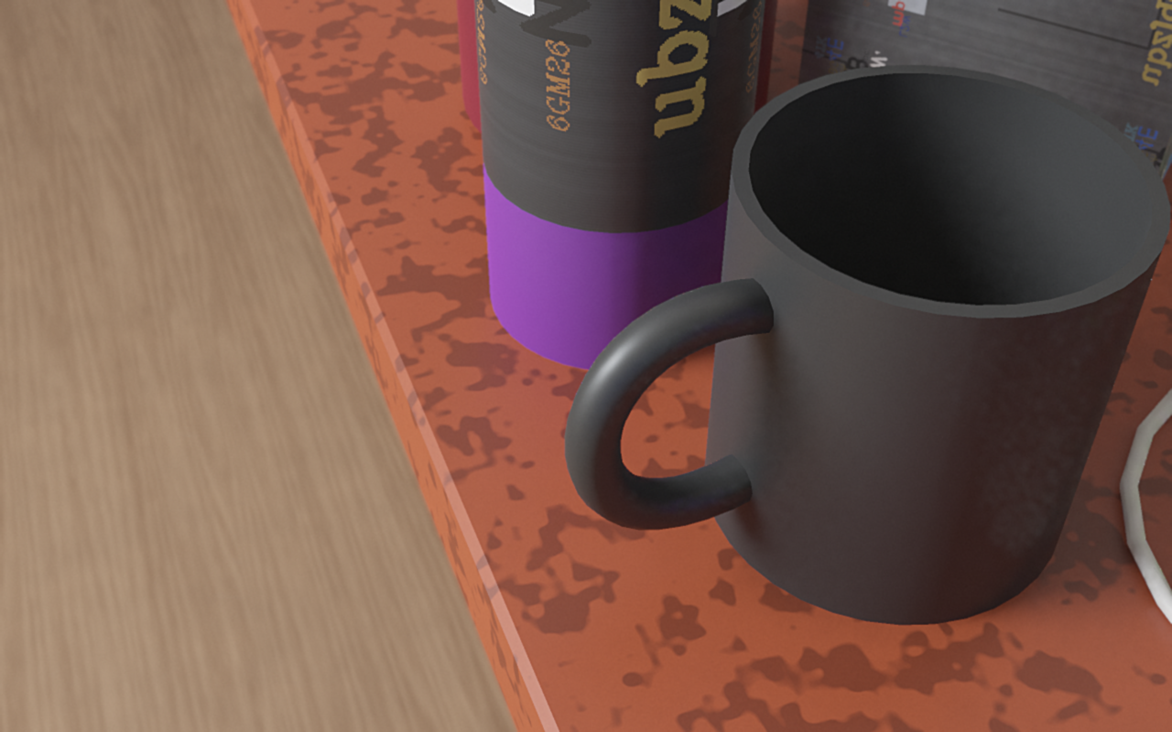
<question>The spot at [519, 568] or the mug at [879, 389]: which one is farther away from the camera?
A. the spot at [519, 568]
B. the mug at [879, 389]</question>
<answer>A</answer>
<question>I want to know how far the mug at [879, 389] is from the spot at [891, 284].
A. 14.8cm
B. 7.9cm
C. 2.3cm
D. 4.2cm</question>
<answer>B</answer>
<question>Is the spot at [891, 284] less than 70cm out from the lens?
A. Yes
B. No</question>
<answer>A</answer>
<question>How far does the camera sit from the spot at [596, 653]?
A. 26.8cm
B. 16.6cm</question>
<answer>A</answer>
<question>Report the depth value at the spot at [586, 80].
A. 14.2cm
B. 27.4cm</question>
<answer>B</answer>
